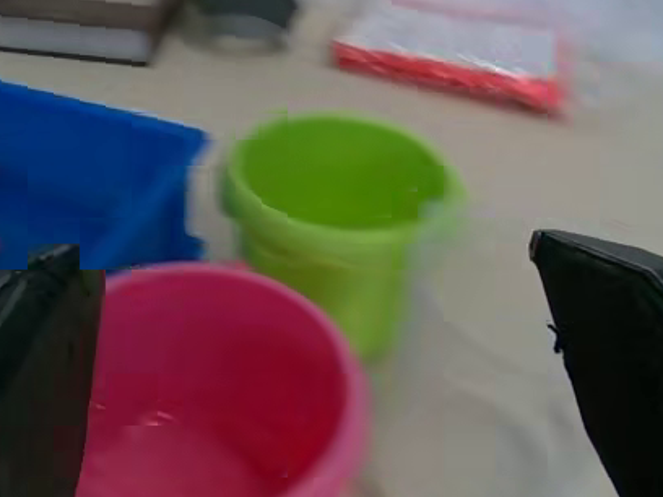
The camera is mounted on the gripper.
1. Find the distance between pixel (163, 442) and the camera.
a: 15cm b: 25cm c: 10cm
b
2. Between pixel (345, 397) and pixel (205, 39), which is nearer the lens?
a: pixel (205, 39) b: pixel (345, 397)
b
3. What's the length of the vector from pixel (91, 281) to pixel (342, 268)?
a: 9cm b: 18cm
b
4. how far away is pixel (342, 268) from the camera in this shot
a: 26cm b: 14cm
a
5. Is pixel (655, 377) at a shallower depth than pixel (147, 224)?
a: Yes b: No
a
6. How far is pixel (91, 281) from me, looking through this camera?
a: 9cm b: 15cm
a
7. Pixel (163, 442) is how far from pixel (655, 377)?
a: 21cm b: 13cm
a
